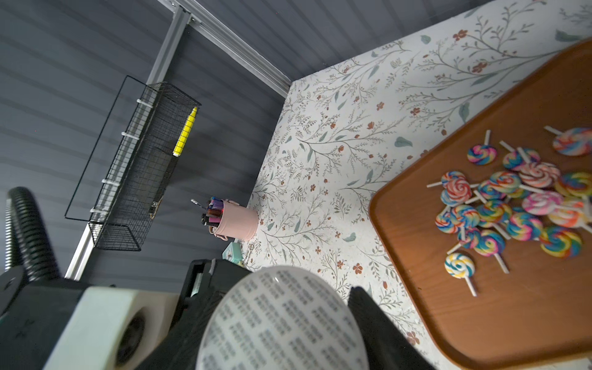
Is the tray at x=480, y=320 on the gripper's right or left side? right
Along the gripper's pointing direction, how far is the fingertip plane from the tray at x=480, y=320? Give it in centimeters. about 7.5 centimeters
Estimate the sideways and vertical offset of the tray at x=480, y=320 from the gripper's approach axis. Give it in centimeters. right by 20.4 centimeters, down by 13.3 centimeters
